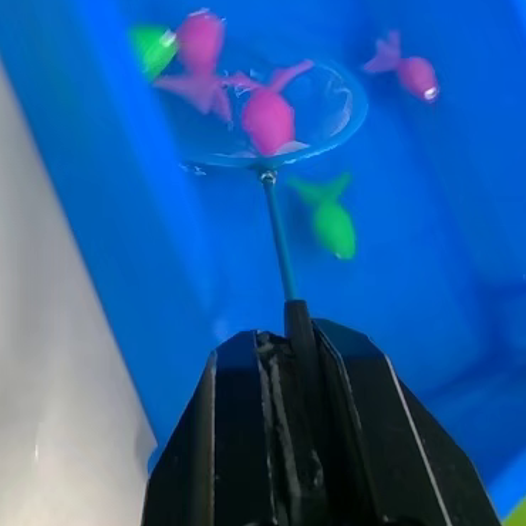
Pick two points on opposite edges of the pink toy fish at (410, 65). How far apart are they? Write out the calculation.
True span ~ 3.0 cm
Endpoints: (377, 49), (436, 78)
Span in pixels = sqrt((436 - 377)**2 + (78 - 49)**2) = 66 px
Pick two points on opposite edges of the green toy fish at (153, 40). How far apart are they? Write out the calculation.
True span ~ 1.5 cm
Endpoints: (147, 25), (165, 67)
Span in pixels = sqrt((165 - 147)**2 + (67 - 25)**2) = 46 px
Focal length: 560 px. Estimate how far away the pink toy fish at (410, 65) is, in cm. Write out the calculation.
Distance from the camera = focal length * true span / span in pixels = 560 * 3.0 / 66 = 25.5 cm
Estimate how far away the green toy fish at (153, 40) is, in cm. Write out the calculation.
Distance from the camera = focal length * true span / span in pixels = 560 * 1.5 / 46 = 18.3 cm
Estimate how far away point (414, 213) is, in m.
0.259
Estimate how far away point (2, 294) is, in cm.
16.6
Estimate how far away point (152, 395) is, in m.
0.175
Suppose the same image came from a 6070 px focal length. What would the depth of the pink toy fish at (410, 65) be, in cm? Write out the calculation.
Distance from the camera = focal length * true span / span in pixels = 6070 * 3.0 / 66 = 275.9 cm
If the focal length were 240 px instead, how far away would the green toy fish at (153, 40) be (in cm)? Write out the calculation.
Distance from the camera = focal length * true span / span in pixels = 240 * 1.5 / 46 = 7.8 cm
